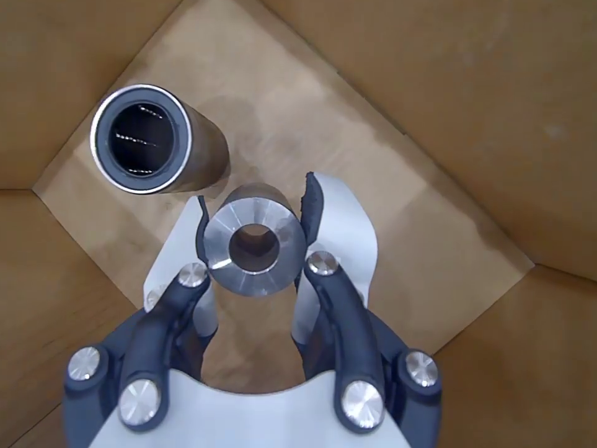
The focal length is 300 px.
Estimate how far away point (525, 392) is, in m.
0.118
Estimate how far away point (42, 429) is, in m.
0.118
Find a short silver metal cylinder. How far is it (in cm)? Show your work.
Location: (149, 141)
Edges: (155, 86), (162, 191)
Apparent span = sqrt((162 - 155)^2 + (191 - 86)^2) = 105 px
Physical span ≈ 4.8 cm
Depth = focal length * physical span / apparent span = 300 * 4.8 / 105 = 13.7 cm
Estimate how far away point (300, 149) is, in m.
0.193
